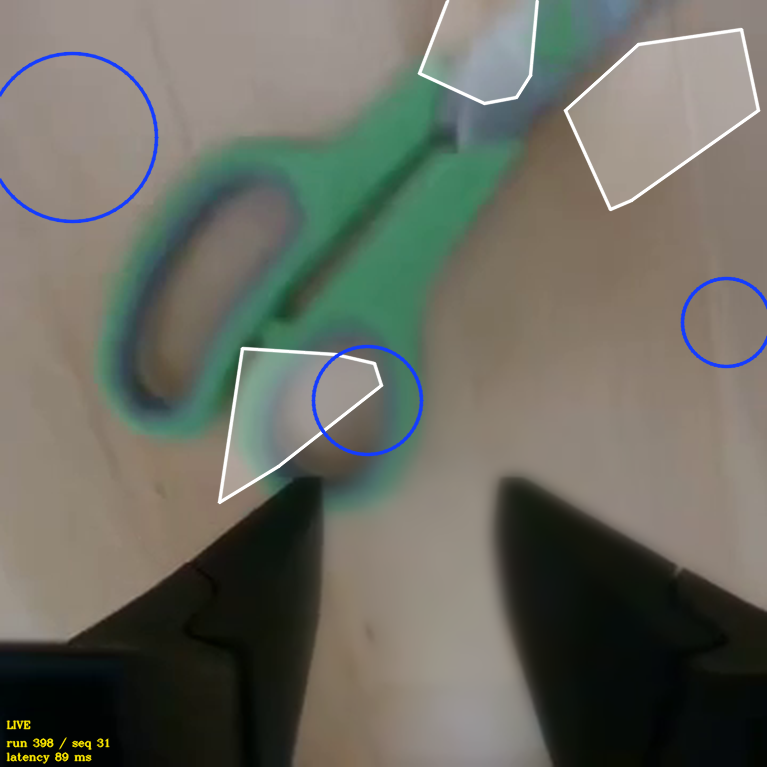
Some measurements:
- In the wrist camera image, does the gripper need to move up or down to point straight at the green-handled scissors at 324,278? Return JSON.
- {"answer": "up"}
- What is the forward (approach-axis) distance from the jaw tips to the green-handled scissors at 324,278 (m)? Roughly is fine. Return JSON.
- {"answer_m": 0.05}
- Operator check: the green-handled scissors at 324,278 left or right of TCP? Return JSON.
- {"answer": "left"}
